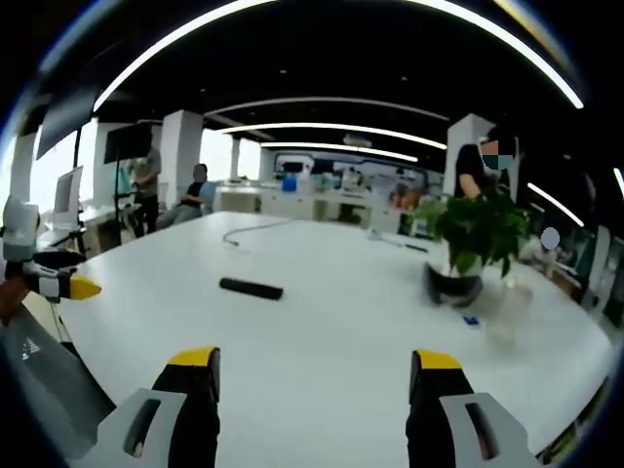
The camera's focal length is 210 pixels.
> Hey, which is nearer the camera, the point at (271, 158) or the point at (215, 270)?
the point at (215, 270)
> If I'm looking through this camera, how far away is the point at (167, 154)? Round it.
2.8 meters
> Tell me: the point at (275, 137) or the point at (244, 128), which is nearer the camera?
the point at (244, 128)
